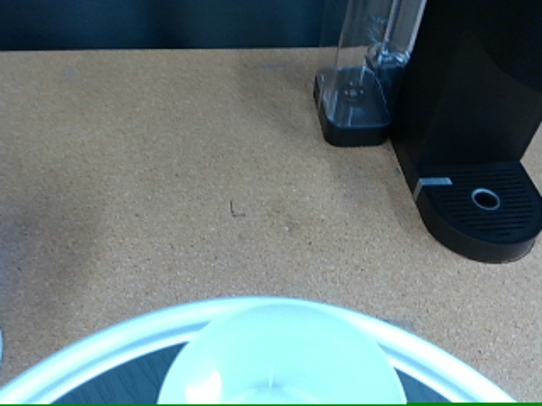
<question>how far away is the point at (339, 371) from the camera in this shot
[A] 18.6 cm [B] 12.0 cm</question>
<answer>A</answer>
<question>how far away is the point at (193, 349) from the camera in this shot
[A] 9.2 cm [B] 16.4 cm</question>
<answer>B</answer>
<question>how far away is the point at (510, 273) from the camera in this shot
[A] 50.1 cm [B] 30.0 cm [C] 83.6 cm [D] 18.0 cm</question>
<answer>A</answer>
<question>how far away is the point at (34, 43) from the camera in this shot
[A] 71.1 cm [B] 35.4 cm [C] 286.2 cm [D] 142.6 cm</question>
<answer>A</answer>
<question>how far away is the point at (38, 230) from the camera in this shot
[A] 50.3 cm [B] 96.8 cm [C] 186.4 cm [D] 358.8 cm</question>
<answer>A</answer>
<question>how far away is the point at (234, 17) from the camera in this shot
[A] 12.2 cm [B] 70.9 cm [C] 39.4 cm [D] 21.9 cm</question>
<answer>B</answer>
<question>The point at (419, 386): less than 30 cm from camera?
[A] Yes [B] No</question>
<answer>A</answer>
